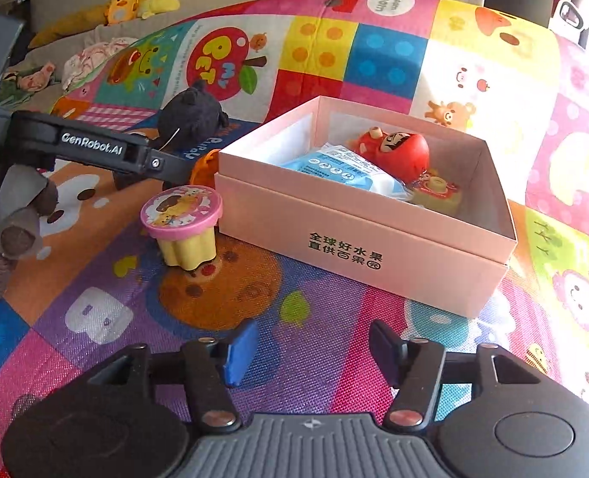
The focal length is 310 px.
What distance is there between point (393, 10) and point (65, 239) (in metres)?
0.497

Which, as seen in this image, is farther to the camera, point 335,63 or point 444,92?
point 335,63

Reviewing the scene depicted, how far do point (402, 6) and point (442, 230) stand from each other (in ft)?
1.312

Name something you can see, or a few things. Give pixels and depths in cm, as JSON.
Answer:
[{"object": "pink cartoon lid", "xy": [184, 227], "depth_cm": 17.6}, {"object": "blue-and-white plastic packet", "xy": [342, 167], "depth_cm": 23.7}]

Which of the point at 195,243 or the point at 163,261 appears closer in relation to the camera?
the point at 195,243

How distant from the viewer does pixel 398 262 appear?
0.609 feet

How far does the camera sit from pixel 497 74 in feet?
1.061

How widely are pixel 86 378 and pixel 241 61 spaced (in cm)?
48.7

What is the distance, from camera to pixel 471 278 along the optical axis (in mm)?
170

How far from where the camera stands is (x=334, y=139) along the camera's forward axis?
357 millimetres

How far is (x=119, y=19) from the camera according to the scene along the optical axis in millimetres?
1109

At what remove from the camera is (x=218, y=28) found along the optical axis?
438 millimetres

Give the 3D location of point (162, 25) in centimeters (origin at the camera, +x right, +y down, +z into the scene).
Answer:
(-56.6, -90.1, 102.8)

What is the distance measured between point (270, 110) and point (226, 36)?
6.21 inches

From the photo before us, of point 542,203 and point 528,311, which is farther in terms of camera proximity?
point 542,203

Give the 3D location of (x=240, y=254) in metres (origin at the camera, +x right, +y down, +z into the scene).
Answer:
(-0.039, 0.011, 0.227)

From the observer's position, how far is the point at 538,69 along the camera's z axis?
297 mm

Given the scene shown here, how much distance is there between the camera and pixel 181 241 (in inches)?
7.28
